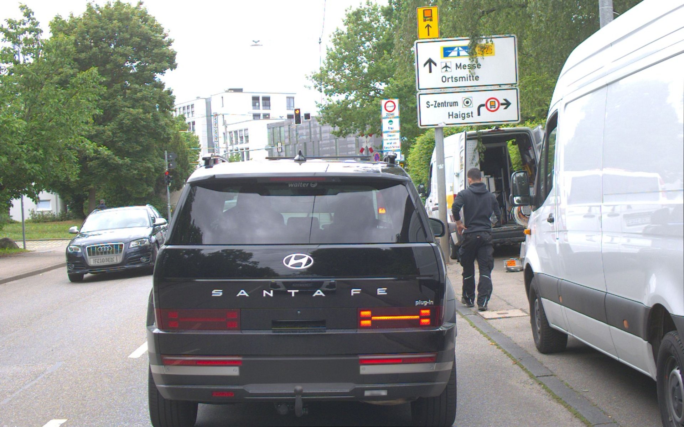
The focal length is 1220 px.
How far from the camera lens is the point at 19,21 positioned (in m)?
36.2

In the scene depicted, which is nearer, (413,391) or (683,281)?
(683,281)

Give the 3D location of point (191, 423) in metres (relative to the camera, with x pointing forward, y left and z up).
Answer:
(7.30, 0.89, -1.28)

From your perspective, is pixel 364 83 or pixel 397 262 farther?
pixel 364 83

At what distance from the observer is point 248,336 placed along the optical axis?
6.74 m

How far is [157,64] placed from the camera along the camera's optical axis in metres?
60.6

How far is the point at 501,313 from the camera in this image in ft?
48.8

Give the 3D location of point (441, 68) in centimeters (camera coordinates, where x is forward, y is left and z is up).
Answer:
(2406, -201, 276)

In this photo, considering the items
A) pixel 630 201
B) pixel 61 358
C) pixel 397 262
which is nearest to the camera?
pixel 397 262

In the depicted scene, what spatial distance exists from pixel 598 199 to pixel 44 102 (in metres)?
30.4

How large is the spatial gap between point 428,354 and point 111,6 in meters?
56.8

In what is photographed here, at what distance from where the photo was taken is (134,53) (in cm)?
5942

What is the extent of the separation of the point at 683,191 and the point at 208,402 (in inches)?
110

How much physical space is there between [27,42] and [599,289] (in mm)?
30820

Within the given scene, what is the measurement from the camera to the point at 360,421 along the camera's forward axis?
7.10 metres

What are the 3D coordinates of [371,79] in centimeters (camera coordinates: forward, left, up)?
(6420, -168, 677)

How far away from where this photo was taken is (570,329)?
9.79m

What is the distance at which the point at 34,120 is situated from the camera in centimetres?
3366

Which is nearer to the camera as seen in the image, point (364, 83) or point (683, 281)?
point (683, 281)

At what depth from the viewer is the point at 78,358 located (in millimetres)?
11421

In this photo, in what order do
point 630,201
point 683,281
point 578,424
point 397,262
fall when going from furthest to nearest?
point 578,424
point 630,201
point 397,262
point 683,281

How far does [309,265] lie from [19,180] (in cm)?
3145

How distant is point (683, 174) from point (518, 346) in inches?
227
